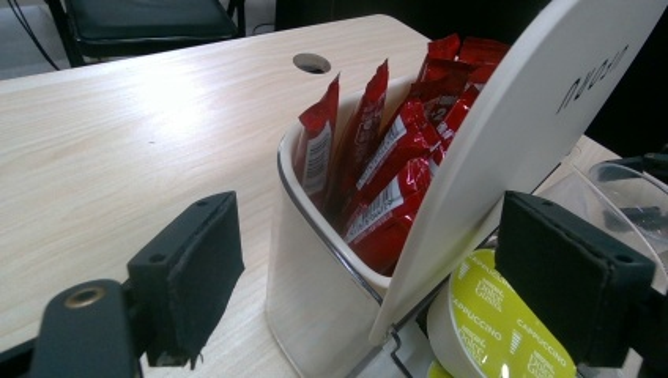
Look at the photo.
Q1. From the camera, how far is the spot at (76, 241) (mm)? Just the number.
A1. 221

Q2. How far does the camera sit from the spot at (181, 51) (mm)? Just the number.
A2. 389

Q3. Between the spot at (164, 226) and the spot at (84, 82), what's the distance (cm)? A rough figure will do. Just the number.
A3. 19

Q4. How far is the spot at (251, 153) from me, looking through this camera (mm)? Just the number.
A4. 306

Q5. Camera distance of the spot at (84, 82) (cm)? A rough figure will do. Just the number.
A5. 32

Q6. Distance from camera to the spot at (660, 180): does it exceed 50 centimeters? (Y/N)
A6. N

